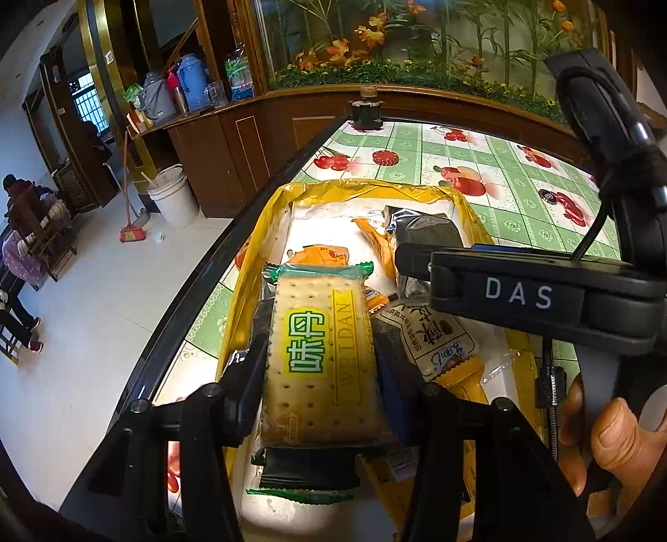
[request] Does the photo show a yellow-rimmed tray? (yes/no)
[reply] yes
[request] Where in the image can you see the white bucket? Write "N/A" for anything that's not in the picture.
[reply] (173, 200)
